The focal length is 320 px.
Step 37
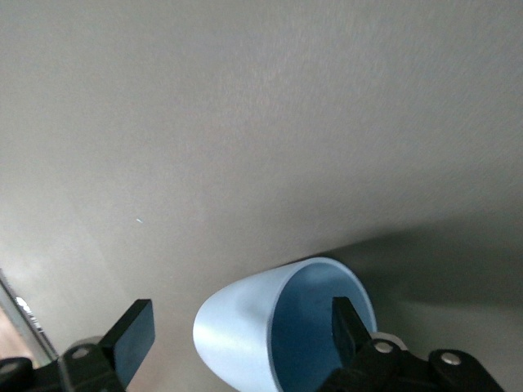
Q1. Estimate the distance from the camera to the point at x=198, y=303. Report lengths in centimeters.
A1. about 30.9cm

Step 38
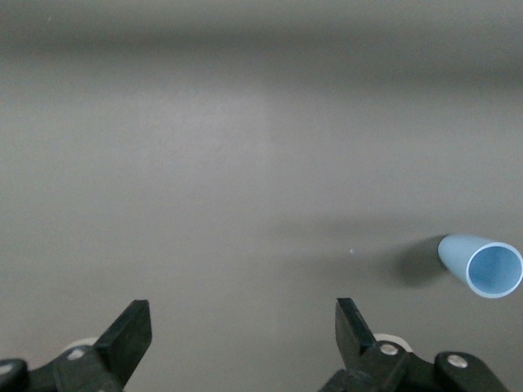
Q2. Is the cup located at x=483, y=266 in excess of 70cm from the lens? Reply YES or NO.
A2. NO

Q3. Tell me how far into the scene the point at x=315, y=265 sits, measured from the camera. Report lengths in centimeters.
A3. about 55.1cm

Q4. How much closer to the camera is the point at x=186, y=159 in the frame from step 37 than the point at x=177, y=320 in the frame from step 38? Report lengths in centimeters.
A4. 33.4cm

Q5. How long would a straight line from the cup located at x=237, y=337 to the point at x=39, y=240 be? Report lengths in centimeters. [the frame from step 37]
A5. about 57.4cm

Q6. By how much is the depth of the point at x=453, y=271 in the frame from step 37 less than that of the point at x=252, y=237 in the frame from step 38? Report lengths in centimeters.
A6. 39.7cm

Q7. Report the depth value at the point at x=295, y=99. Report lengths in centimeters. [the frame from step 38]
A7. about 51.7cm

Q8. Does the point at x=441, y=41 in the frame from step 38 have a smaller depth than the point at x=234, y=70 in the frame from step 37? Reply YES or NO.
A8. NO

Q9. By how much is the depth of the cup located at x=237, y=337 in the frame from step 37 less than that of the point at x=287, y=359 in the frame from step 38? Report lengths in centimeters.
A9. 41.4cm

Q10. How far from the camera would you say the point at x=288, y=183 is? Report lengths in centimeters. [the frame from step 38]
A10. about 53.4cm

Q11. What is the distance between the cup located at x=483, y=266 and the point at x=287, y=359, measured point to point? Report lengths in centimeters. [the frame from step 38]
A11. about 36.7cm

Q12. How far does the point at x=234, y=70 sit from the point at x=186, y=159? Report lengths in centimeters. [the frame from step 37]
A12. about 8.2cm

